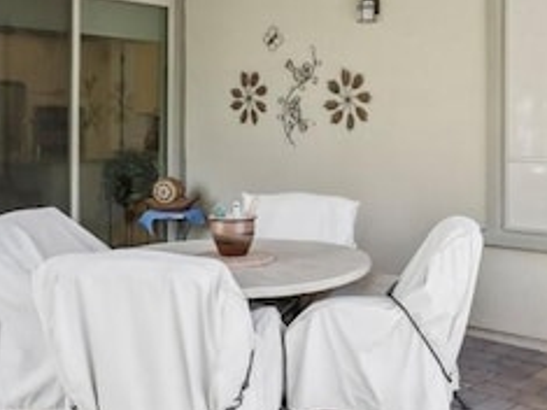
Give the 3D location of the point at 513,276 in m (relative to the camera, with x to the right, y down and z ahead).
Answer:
(1.38, 0.41, 4.40)

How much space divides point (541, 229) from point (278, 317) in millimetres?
1992

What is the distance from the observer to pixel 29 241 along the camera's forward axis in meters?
3.60

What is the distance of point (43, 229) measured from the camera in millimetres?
3768

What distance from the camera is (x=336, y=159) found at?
5342 mm

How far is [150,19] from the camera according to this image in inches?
253

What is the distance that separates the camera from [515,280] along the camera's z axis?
4393 mm

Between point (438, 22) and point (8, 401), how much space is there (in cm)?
301

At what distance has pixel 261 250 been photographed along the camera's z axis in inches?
149

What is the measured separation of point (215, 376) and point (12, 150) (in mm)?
3849

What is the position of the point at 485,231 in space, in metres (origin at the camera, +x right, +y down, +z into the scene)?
(1.24, 0.16, 4.45)

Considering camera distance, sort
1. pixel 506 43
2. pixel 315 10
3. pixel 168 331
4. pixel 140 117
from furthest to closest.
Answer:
pixel 140 117, pixel 315 10, pixel 506 43, pixel 168 331

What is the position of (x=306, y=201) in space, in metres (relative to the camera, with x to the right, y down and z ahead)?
(0.19, -0.02, 4.35)

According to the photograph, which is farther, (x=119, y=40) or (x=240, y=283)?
(x=119, y=40)

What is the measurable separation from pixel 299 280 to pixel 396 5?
8.19 ft

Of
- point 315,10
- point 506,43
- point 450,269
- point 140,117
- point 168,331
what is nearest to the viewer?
point 168,331

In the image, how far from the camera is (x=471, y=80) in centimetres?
448

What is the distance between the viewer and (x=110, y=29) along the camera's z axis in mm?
6195

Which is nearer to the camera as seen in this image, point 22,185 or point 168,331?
point 168,331

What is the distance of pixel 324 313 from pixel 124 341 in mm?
838

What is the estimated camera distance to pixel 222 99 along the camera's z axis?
621cm

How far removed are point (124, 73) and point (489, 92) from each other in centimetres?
309

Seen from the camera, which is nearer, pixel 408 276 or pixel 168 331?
pixel 168 331
